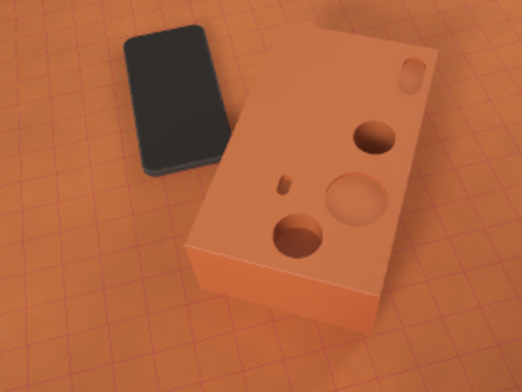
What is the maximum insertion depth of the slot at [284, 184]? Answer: 6 millimetres
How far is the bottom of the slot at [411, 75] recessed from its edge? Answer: 4 millimetres
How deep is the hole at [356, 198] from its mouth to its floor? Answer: 3 millimetres
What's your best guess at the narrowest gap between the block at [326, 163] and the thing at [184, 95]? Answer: 14 millimetres
